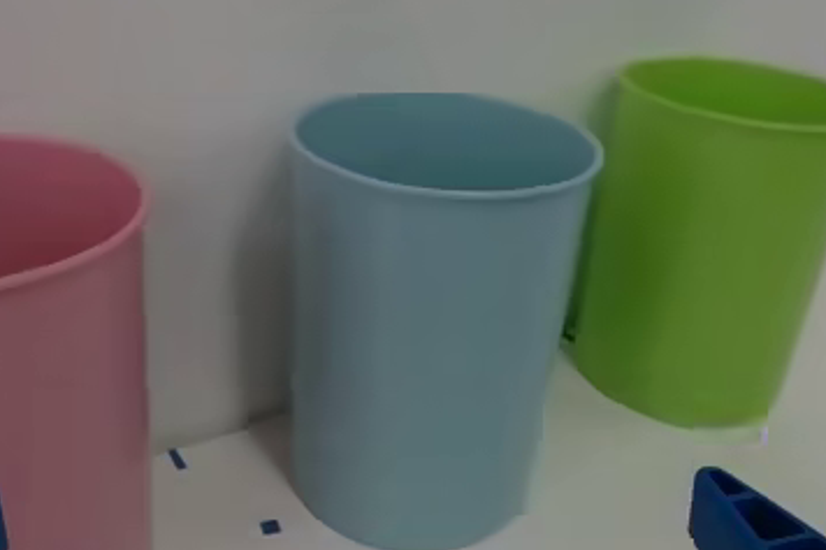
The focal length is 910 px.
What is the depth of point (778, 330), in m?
0.611
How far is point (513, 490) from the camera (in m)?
0.531
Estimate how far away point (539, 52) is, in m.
0.607
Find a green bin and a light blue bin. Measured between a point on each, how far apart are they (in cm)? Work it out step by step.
Green bin: pixel (713, 223), depth ≈ 57.4 cm
Light blue bin: pixel (430, 291), depth ≈ 44.1 cm
Gap in the image plane ≈ 19.3 cm
Depth gap = 57.4 − 44.1 = 13.3 cm
Total distance = √(gap in the image plane² + depth gap²) = √(19.3² + 13.3²) = 23.4 cm
